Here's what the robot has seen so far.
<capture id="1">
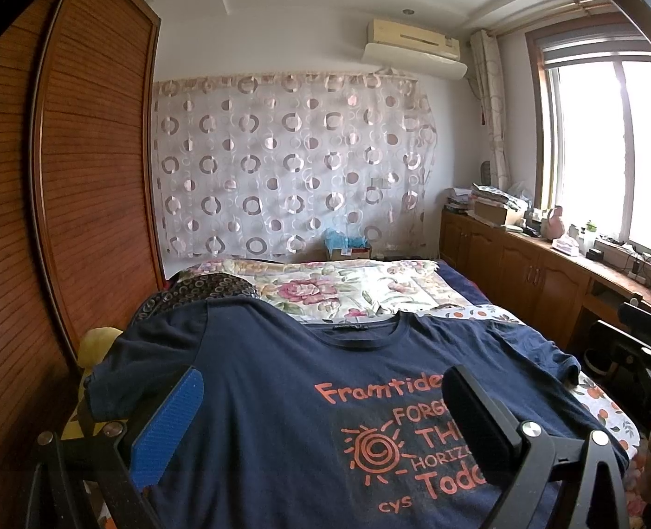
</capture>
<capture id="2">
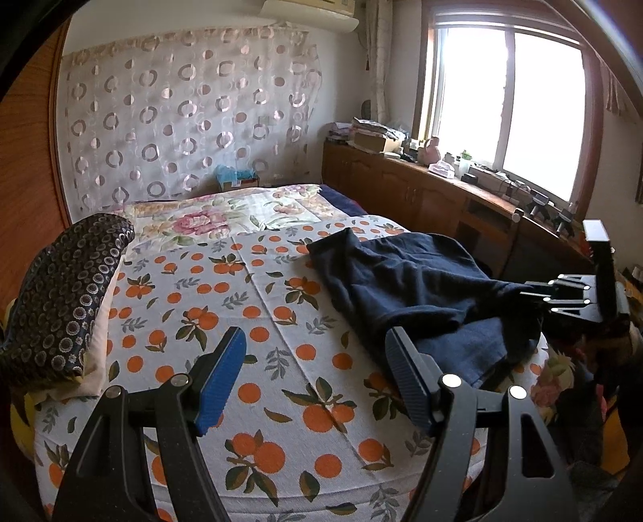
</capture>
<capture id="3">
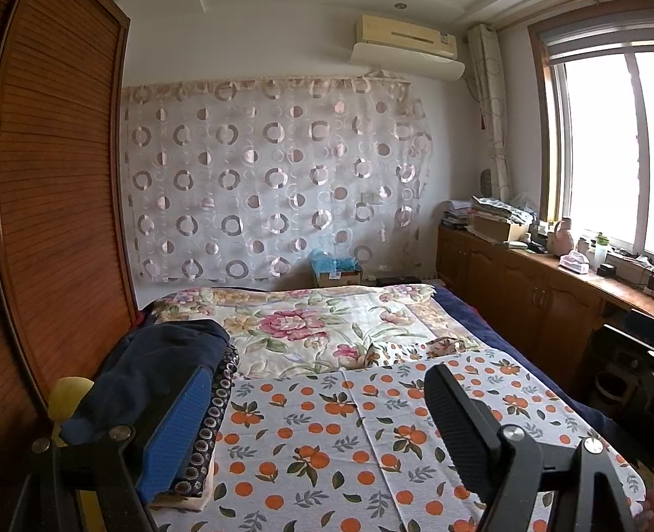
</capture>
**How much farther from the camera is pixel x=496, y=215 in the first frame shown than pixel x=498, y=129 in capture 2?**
0.46 metres

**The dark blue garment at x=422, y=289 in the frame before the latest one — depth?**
0.28 metres

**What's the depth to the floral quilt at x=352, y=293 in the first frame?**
1.13 metres

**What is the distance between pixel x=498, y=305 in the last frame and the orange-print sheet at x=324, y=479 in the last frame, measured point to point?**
1.70 metres

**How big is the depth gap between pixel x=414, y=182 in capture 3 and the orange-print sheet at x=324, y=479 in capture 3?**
1.83 metres

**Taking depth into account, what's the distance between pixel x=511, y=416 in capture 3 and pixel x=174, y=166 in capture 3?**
2.08 metres

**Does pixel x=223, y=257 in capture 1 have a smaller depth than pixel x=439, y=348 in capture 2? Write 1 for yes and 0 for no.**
0

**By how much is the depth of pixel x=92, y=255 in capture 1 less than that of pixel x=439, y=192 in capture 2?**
0.63 metres

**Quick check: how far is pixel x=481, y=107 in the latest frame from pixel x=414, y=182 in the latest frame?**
0.81 metres

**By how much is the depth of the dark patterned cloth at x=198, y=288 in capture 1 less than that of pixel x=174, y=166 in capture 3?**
1.36 metres

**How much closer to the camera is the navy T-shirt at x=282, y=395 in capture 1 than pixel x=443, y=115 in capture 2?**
1.19 metres

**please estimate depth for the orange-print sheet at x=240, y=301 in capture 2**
0.28 metres

